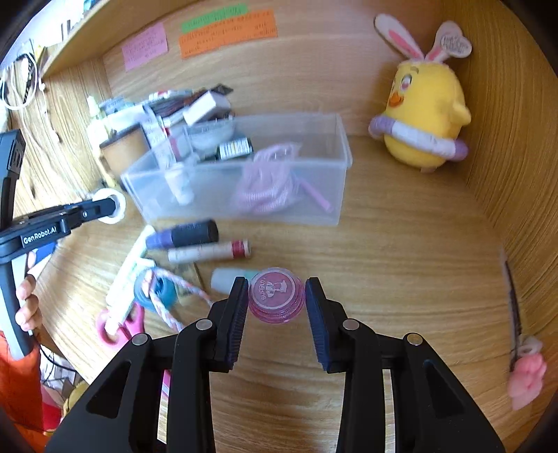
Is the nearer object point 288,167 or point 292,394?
point 292,394

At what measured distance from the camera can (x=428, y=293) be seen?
5.59 inches

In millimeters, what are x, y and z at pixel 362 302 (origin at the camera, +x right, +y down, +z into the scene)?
(68, 55, 151)

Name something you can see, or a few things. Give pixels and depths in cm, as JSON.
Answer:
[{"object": "lip stick", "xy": [210, 251], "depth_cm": 19.3}, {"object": "pink round jar", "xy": [276, 297], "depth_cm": 11.7}, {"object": "bin", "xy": [314, 196], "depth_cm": 19.0}, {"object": "purple tube", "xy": [185, 237], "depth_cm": 19.9}]

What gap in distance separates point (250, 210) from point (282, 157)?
8.8 centimetres

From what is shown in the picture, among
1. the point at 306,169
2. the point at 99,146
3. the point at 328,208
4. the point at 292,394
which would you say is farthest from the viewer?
the point at 99,146

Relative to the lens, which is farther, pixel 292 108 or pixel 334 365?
pixel 292 108

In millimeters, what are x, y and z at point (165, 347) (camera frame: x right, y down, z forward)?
(-42, 44, 66)

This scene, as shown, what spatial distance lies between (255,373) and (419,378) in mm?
111

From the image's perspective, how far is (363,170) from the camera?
0.284 meters

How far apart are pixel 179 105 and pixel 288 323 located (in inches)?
16.13

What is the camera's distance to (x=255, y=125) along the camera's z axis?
295 millimetres

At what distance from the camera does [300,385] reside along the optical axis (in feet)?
0.373

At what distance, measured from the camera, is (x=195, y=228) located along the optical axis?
199 millimetres

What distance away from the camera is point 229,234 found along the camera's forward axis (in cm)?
22.4

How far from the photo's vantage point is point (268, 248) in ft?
0.668

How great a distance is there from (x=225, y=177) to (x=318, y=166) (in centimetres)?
8.6

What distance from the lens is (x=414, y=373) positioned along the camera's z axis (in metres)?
0.046
